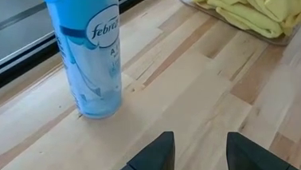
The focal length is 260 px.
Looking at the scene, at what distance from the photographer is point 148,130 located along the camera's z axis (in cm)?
31.5

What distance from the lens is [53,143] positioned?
0.299 metres

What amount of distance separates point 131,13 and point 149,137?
0.255 m

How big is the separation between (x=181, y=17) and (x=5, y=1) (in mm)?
1942

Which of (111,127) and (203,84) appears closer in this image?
(111,127)

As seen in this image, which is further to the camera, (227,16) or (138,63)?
(227,16)

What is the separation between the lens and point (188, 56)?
0.408 meters

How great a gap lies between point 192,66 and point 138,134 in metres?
0.145

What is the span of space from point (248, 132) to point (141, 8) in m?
0.300

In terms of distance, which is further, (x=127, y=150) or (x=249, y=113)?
(x=249, y=113)

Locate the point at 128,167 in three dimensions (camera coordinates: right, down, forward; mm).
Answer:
(-6, 24, 74)

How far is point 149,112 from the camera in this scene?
33.4 cm

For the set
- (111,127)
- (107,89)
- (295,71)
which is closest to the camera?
(107,89)

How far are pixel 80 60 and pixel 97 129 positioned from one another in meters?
0.099

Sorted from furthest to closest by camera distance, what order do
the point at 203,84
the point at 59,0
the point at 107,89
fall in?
the point at 203,84 > the point at 107,89 > the point at 59,0

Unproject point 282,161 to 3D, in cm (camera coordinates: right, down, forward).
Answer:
(3.9, 2.3, 7.1)

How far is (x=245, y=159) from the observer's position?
0.077m

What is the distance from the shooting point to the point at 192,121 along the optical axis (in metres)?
0.326

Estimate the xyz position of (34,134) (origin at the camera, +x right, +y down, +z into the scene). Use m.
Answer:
(-0.132, 0.057, 0.307)

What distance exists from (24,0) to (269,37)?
6.647 ft

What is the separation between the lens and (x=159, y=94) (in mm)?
354

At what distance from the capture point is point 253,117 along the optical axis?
33.4 centimetres

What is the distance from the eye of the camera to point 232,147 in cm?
9.0
